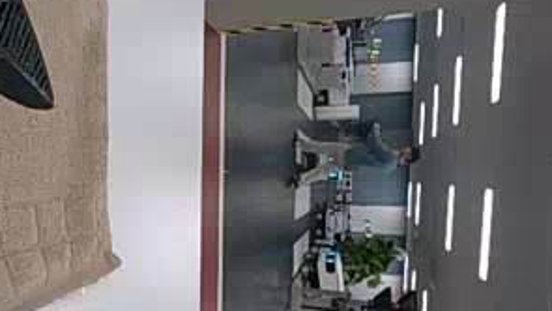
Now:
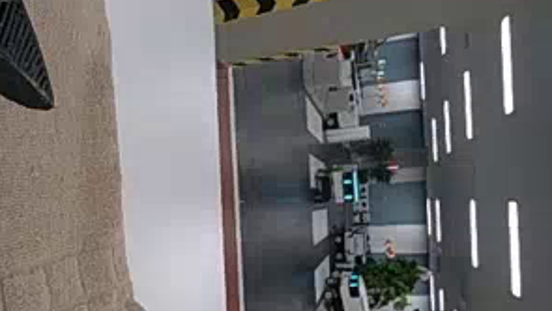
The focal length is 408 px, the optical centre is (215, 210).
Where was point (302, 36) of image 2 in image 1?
[297, 8]
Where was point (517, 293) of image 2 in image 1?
[484, 277]
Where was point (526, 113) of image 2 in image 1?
[511, 103]
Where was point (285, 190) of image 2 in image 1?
[270, 164]
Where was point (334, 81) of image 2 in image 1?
[327, 57]
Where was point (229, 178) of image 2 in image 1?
[215, 148]
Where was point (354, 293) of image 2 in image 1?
[330, 268]
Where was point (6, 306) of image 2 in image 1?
[0, 233]
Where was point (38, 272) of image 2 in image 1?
[29, 209]
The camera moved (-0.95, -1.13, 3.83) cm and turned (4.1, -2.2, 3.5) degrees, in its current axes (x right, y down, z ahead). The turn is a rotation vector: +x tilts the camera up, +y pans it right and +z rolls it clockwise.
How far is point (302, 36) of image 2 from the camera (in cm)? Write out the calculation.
Same point in image 1: (297, 8)
Lens distortion: small
Without the rotation = (297, 8) rotated by (-4.1, 2.2, -3.5) degrees = (299, 37)
Shift in x = 299 − 302 = -3 px, too small to triangulate
Depth by eye ≈ 245.1 cm
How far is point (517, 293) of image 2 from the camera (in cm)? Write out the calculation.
Same point in image 1: (484, 277)
Lens distortion: small
Without the rotation = (484, 277) rotated by (-4.1, 2.2, -3.5) degrees = (516, 292)
Shift in x = 516 − 517 = -1 px, too small to triangulate
Depth by eye ≈ 526.7 cm
